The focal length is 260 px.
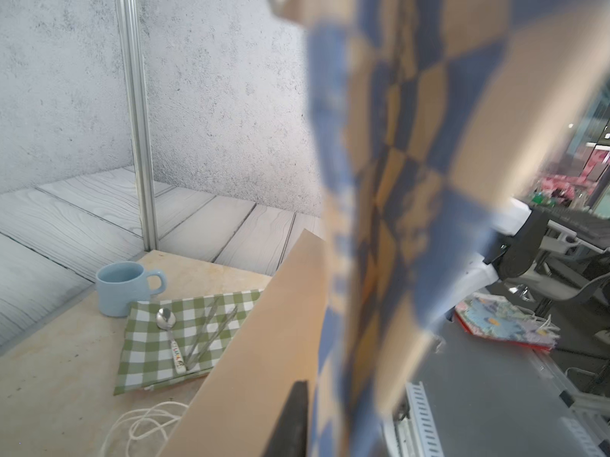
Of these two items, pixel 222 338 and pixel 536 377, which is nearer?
pixel 222 338

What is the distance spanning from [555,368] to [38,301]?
4.275 ft

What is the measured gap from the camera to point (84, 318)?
55.6 cm

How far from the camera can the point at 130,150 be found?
737 mm

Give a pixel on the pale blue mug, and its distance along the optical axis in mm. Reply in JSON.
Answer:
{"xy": [120, 289], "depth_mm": 557}

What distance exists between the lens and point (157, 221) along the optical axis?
839 millimetres

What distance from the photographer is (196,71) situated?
27.04 inches

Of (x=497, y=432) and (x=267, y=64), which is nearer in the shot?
(x=497, y=432)

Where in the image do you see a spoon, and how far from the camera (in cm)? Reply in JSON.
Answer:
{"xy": [166, 319], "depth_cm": 56.7}

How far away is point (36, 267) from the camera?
545 mm

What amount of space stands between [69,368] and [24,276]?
0.207 metres

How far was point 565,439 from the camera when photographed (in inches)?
19.45

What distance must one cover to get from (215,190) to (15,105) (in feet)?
1.328

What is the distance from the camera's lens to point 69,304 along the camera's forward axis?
585 millimetres

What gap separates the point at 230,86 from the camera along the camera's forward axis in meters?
0.692

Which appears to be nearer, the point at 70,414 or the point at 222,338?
the point at 70,414

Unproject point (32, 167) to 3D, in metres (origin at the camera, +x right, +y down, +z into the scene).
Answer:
(-0.521, -0.108, 0.526)

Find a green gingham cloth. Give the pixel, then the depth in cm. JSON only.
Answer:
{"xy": [148, 348], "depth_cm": 51.1}

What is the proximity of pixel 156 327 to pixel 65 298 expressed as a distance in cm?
23.1

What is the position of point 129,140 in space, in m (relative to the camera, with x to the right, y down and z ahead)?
(-0.470, -0.220, 0.728)
